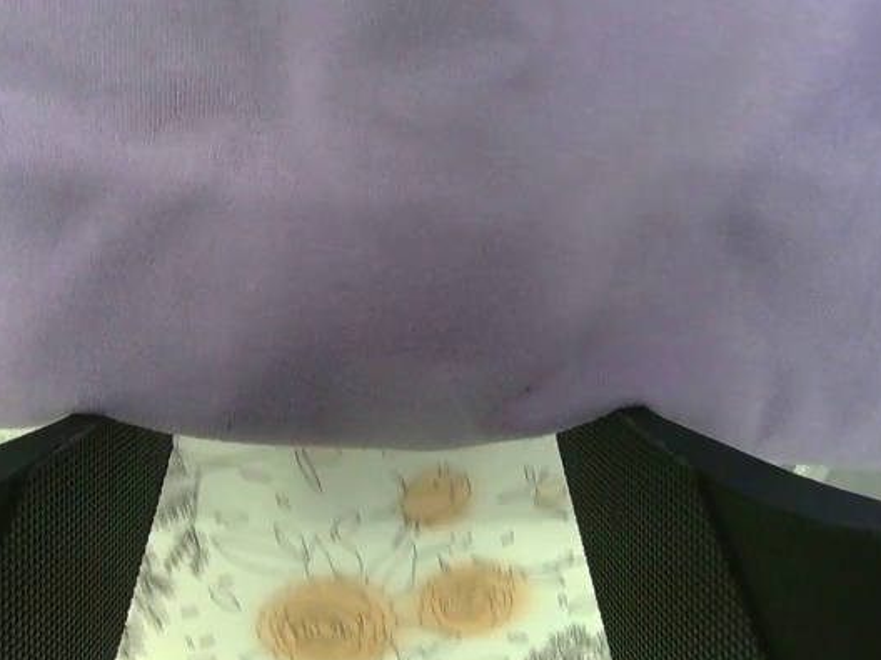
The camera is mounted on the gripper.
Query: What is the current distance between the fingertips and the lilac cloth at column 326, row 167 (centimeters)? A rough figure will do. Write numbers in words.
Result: Five centimetres.
